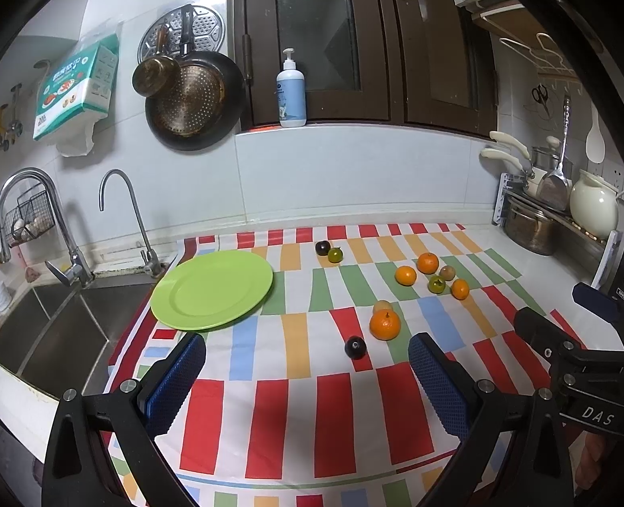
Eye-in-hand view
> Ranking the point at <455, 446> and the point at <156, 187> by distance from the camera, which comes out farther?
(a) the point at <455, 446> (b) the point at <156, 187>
b
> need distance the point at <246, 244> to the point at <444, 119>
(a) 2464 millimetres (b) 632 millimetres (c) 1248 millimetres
b
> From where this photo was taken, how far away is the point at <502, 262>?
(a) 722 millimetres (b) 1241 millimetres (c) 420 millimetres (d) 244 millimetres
c
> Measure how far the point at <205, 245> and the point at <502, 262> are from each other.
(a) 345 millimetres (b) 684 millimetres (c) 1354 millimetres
b
